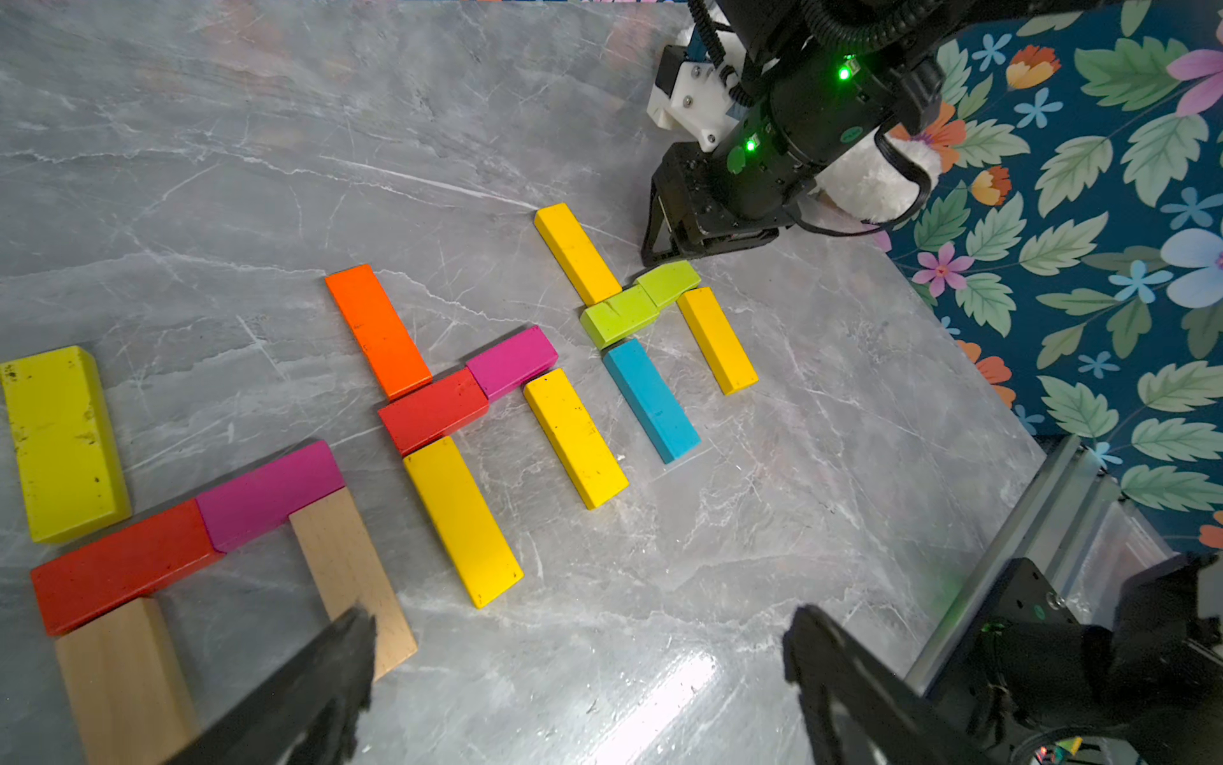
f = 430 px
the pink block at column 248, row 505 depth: 0.218 m.
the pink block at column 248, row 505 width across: 0.031 m.
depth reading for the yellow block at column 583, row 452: 0.286 m.
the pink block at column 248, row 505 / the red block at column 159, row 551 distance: 0.036 m.
